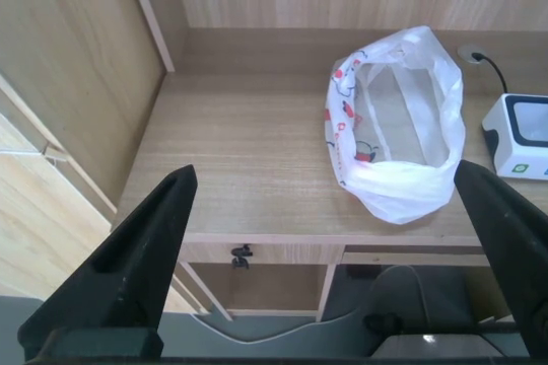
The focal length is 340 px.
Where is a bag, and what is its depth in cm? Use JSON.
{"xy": [395, 122], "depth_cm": 53.3}
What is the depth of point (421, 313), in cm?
103.5
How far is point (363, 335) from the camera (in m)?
1.007
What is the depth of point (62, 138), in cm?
38.4
